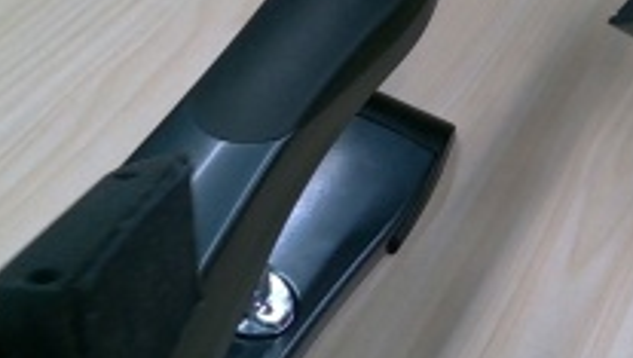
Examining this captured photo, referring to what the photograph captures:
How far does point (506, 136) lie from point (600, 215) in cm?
4.9

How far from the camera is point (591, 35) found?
297 mm

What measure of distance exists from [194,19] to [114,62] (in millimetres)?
41

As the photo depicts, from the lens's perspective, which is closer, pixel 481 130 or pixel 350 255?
pixel 350 255

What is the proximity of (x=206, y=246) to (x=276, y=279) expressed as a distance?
7.6cm

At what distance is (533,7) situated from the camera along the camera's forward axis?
31.0cm

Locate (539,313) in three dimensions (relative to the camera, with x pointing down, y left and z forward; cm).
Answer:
(4.6, -7.6, 21.6)

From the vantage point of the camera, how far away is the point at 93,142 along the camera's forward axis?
0.891 feet

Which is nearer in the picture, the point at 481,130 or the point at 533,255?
the point at 533,255

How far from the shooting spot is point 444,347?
0.694 feet

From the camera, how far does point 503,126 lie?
266mm

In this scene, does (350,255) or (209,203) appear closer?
(209,203)

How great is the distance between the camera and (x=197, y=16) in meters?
0.32

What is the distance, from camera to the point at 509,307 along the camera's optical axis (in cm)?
21.9

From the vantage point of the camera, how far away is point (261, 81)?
0.511ft

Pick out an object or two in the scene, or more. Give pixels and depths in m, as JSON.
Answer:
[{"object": "stapler", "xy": [325, 44], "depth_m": 0.160}]

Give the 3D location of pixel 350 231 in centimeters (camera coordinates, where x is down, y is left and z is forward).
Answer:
(1.8, -1.2, 22.3)

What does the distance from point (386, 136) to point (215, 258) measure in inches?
4.77
